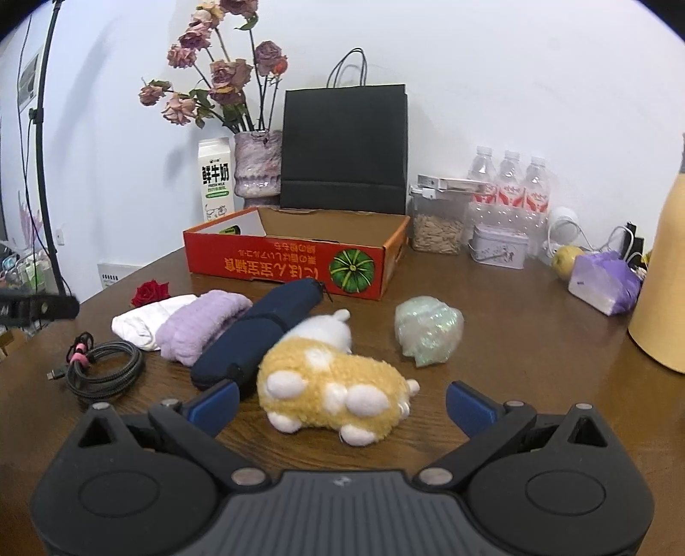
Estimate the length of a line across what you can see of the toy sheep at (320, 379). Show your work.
True size ≈ 9.5 cm
Edges: (281, 339), (379, 439)
Size in pixels = √((379 − 281)² + (439 − 339)²) = 140 px
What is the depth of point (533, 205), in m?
0.553
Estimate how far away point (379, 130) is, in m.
0.518
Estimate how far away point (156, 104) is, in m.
0.695
